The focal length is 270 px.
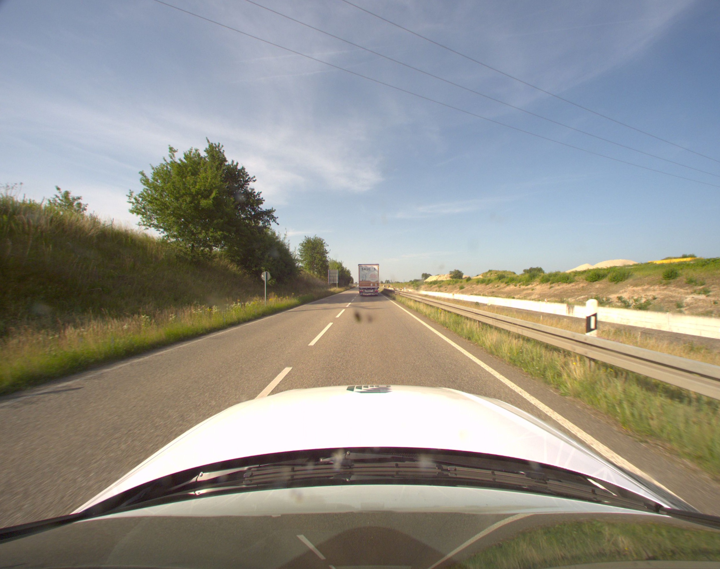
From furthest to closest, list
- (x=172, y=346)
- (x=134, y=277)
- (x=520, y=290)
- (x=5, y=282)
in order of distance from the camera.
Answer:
1. (x=520, y=290)
2. (x=134, y=277)
3. (x=5, y=282)
4. (x=172, y=346)

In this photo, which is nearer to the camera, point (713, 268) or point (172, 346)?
point (172, 346)

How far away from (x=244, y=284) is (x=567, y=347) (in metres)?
23.4

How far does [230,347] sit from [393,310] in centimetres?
1028

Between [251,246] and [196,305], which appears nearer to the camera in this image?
[196,305]

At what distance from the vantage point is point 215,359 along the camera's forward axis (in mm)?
5863

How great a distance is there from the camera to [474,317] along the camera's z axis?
7902 mm

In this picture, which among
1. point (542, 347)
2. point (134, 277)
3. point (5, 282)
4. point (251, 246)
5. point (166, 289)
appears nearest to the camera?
point (542, 347)

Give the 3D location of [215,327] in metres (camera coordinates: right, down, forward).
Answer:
(-5.46, 1.60, 9.86)

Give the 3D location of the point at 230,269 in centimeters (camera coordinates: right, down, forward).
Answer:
(-1182, -117, 2360)

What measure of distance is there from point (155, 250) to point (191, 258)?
2.09 m

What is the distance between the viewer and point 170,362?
225 inches

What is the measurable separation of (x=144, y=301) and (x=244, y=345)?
7.90 meters

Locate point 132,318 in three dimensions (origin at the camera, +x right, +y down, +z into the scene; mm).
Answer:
(-8766, 1327, 10138)

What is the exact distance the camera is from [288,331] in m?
9.37

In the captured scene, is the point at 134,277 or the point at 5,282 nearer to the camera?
the point at 5,282

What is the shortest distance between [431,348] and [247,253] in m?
26.2

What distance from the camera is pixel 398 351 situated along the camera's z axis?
6.13m

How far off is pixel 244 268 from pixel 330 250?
43051 mm

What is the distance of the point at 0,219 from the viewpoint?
10747 millimetres

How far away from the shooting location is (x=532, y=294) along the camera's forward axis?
67739mm

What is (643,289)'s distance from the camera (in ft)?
144

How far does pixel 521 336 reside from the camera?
607cm
